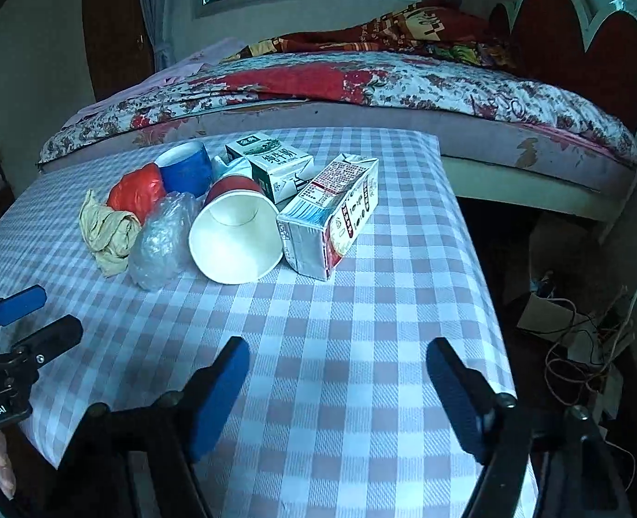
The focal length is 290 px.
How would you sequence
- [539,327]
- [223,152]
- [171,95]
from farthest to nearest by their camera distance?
1. [539,327]
2. [171,95]
3. [223,152]

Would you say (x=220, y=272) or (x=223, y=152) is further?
(x=223, y=152)

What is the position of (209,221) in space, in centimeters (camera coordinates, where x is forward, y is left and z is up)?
(17.8, 7.3, 2.5)

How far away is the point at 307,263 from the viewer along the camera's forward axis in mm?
201

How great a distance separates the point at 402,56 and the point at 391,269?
0.981 m

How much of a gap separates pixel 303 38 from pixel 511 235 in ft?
4.409

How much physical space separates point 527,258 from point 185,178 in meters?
0.816

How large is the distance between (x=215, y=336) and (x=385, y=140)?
0.346 meters

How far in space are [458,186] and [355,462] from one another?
59.0 cm

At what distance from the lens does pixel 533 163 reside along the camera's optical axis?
463mm

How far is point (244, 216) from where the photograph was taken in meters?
0.187

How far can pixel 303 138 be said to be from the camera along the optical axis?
406 millimetres

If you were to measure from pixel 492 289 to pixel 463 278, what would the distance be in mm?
639

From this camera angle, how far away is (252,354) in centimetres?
16.9

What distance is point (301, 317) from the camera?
0.610 ft

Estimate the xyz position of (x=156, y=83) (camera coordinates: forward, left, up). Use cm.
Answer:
(68.6, 53.9, 57.3)

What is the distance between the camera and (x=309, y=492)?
0.351 feet

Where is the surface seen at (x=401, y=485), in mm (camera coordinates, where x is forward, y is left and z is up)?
(104, -40, -114)

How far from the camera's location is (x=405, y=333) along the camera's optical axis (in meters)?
0.169

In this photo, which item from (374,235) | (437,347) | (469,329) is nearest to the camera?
(437,347)

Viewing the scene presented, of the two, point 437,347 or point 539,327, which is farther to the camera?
point 539,327

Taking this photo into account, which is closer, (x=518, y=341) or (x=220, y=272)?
(x=220, y=272)

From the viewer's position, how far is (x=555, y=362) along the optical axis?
50.9cm
